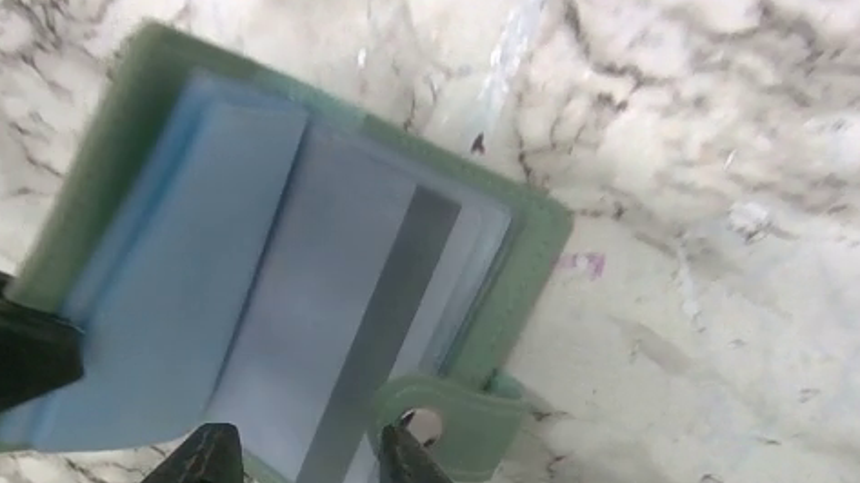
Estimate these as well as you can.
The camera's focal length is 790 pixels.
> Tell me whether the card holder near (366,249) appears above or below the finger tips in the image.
Above
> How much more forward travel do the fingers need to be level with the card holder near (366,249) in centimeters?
6.4cm
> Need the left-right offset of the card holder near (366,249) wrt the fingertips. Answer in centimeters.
Right 1.3cm
